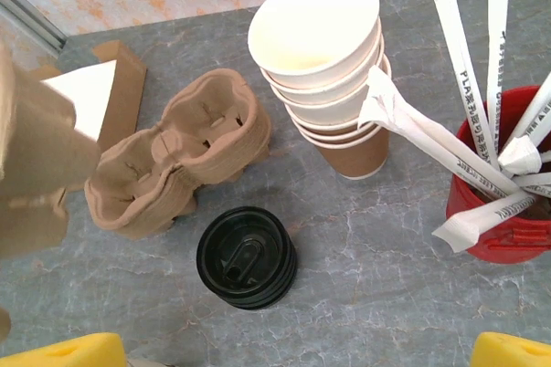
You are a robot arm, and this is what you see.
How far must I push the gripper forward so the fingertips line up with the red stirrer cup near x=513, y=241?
5.4in

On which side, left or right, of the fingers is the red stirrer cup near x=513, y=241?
Right

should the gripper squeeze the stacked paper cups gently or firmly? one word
Gently

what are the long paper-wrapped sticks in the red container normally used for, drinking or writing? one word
Drinking

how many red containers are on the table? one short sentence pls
There is one red container.

